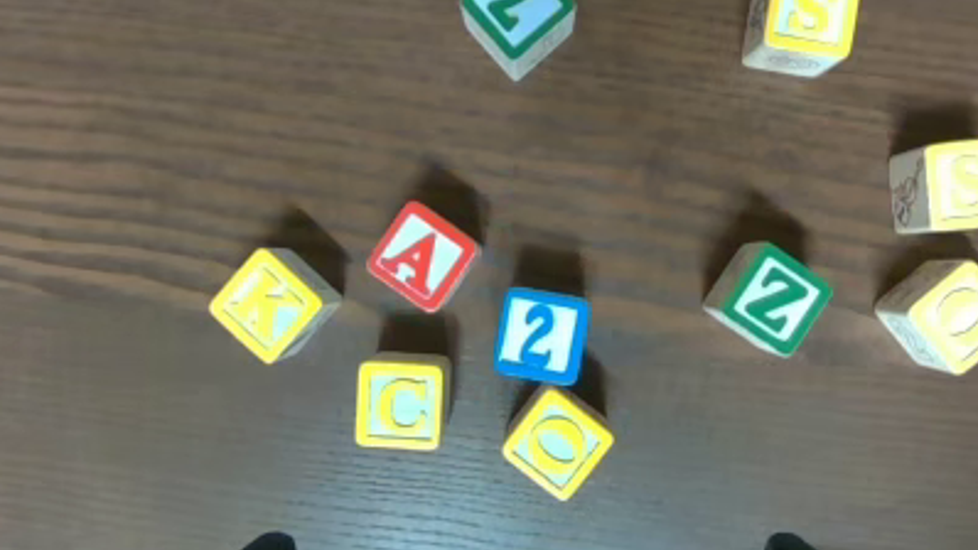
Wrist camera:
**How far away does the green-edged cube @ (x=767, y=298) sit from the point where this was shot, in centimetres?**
The green-edged cube @ (x=767, y=298) sits about 27.6 centimetres away.

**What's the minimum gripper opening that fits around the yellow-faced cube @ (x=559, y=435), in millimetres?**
Around 33 millimetres, I'd say.

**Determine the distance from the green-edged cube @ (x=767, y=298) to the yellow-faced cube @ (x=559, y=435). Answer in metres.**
I'd say 0.087 metres.

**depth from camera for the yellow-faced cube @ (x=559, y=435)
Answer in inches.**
It's roughly 11.0 inches from the lens.

